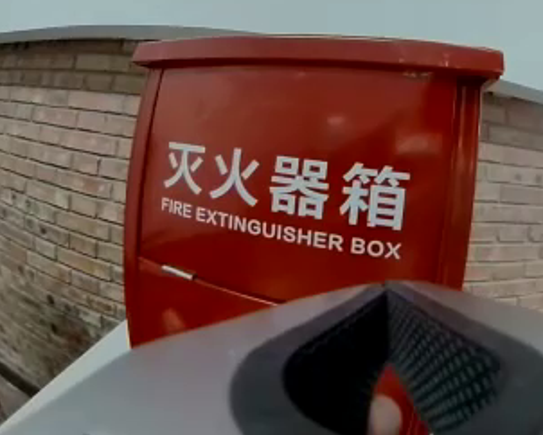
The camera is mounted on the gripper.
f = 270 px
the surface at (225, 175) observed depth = 23.9 centimetres
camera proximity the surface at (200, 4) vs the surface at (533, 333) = The surface at (533, 333)
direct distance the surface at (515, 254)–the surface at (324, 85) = 81.9 centimetres
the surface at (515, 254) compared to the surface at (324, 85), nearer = The surface at (324, 85)
